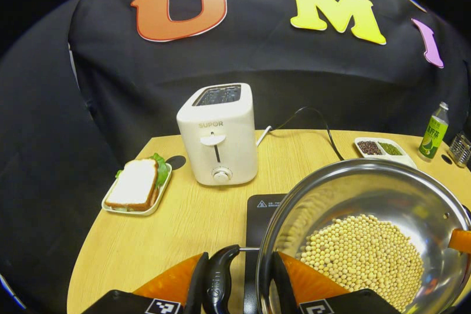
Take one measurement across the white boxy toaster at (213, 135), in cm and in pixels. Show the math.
Real size ≈ 10.8 cm
Edge pixels: (182, 138), (254, 132)
Apparent size = √((254 - 182)² + (138 - 132)²) = 72 px
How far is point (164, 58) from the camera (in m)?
0.37
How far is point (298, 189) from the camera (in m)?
0.17
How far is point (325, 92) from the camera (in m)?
0.46
